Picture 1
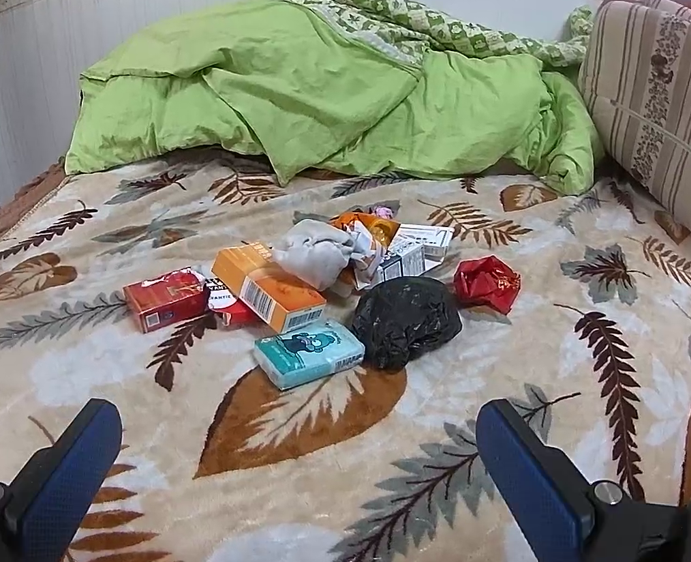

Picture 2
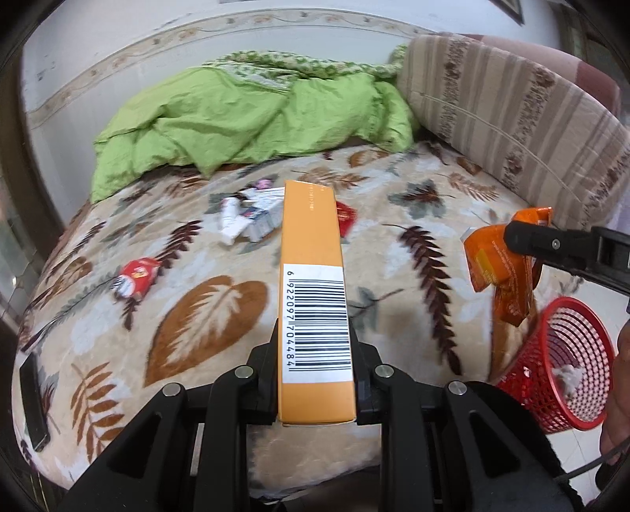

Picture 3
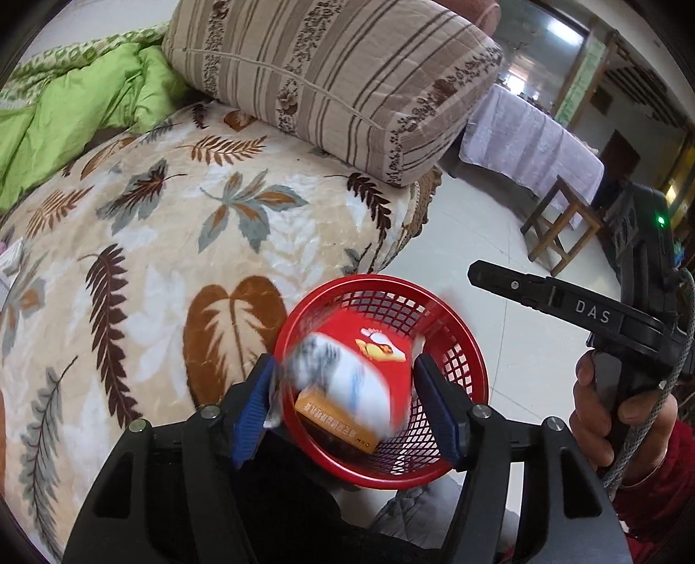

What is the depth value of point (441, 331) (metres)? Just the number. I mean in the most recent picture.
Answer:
0.286
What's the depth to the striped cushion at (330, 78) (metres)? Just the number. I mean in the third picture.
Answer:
0.323
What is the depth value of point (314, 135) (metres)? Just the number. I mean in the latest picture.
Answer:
0.421
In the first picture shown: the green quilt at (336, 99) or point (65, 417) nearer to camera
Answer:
point (65, 417)
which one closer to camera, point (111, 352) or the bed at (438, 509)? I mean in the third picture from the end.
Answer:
bed at (438, 509)
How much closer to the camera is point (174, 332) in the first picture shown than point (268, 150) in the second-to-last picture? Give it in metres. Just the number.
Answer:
0.267
